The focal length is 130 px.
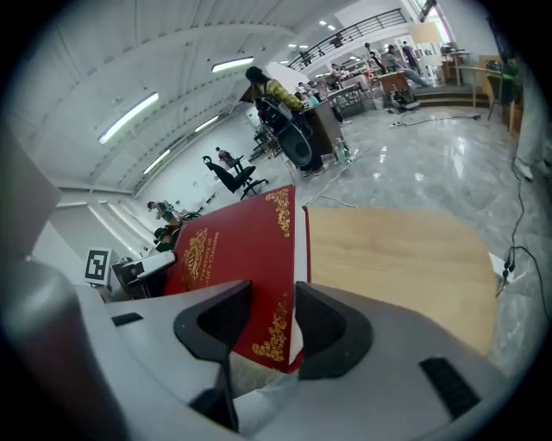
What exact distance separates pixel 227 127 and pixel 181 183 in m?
2.717

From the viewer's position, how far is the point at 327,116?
1.322 meters

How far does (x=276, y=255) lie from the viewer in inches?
4.20

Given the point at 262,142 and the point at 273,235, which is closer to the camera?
the point at 273,235

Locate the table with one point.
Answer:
(405, 258)

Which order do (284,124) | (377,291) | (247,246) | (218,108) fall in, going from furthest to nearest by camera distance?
1. (218,108)
2. (284,124)
3. (377,291)
4. (247,246)

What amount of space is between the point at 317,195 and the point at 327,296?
1.361 meters

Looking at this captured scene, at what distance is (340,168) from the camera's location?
4.586ft

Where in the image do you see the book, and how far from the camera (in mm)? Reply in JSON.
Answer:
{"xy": [233, 249], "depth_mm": 123}

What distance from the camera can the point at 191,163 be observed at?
4070 millimetres

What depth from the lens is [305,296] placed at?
0.080m

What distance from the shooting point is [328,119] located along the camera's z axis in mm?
1330

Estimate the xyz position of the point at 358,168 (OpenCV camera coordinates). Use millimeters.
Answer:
(882, -540, 1218)

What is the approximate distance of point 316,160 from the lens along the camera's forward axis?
146.7 centimetres

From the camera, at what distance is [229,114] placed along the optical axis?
4151 mm

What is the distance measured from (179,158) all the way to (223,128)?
6.440 ft

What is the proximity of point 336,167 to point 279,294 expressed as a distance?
1695 mm

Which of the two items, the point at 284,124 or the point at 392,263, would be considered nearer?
the point at 392,263

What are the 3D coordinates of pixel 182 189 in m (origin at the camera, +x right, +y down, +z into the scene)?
(-3.428, -1.044, 4.104)
